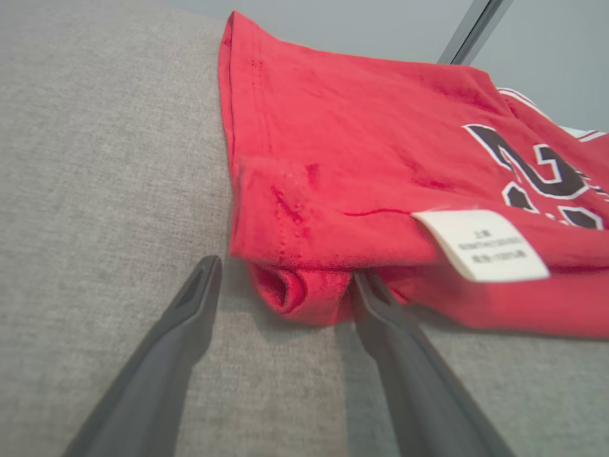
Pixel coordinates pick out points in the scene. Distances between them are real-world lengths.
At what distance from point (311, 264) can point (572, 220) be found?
17.7 cm

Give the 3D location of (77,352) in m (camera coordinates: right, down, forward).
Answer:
(-0.056, 0.031, 0.072)

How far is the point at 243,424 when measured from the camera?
74 mm

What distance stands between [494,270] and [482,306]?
0.097 ft

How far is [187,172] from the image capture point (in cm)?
11.9

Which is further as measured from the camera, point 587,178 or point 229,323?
point 587,178

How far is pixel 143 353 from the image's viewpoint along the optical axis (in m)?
0.064

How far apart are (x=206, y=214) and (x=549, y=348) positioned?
139mm

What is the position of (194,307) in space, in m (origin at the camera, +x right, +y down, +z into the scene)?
(-0.028, 0.020, 0.077)

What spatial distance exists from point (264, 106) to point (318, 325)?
0.116 metres

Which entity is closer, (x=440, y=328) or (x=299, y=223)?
(x=299, y=223)

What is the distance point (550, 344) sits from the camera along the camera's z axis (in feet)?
0.397

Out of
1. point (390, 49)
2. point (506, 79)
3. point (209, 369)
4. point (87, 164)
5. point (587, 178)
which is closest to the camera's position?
point (209, 369)

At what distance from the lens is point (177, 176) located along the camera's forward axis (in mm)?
116

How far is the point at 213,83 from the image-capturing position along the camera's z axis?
16.9 centimetres

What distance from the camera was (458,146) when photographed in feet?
0.595

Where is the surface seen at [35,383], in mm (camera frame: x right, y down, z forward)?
(-63, 36, 65)

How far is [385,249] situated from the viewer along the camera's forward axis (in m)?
0.091

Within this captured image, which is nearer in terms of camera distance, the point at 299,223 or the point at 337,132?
the point at 299,223

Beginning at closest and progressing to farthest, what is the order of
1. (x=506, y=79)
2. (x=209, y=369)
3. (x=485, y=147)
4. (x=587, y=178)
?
(x=209, y=369) < (x=485, y=147) < (x=587, y=178) < (x=506, y=79)

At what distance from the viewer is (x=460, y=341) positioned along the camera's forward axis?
10.9 cm

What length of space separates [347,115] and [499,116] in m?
0.122

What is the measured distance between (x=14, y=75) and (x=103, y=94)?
4.0cm
